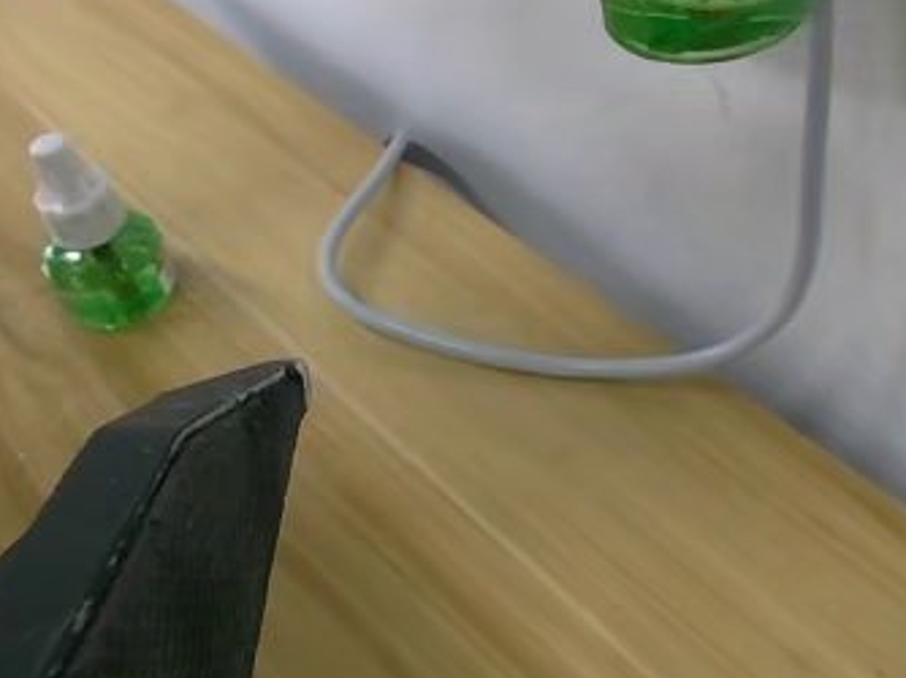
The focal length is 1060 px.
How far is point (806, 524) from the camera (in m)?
0.346
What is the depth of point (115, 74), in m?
0.523
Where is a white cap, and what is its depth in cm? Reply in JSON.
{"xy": [80, 210], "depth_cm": 37.6}
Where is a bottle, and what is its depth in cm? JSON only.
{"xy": [104, 264], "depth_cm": 39.0}
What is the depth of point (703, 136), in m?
0.341
